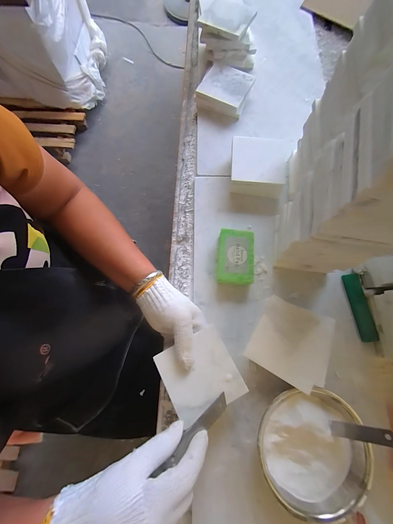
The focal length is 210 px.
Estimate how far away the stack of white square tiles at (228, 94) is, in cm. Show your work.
Endpoints: (197, 86), (244, 104)
Real size ≈ 11.3 cm
Apparent size = √((244 − 197)² + (104 − 86)²) = 50 px
Depth = focal length × real size ÷ apparent size = 210 × 11.3 ÷ 50 = 47.5 cm
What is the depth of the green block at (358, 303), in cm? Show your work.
Endpoints: (349, 273), (371, 342)
Real size ≈ 12.5 cm
Apparent size = √((371 − 349)² + (342 − 273)²) = 72 px
Depth = focal length × real size ÷ apparent size = 210 × 12.5 ÷ 72 = 36.5 cm
